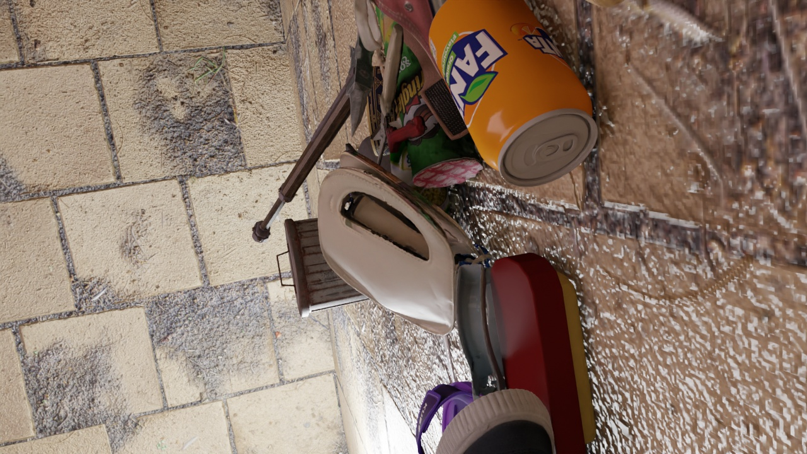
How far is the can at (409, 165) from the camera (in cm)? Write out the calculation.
Edge pixels: (419, 110), (436, 205)
True size parallel to the image plane ≈ 11.5 cm
Size in pixels = √((436 − 419)² + (205 − 110)²) = 97 px
Focal length ≈ 580 px
Distance from the camera = focal length × true size / size in pixels = 580 × 11.5 / 97 = 68.8 cm
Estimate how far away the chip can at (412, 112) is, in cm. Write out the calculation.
Edge pixels: (374, 8), (457, 184)
True size parallel to the image plane ≈ 20.2 cm
Size in pixels = √((457 − 374)² + (184 − 8)²) = 195 px
Distance from the camera = focal length × true size / size in pixels = 580 × 20.2 / 195 = 60.1 cm
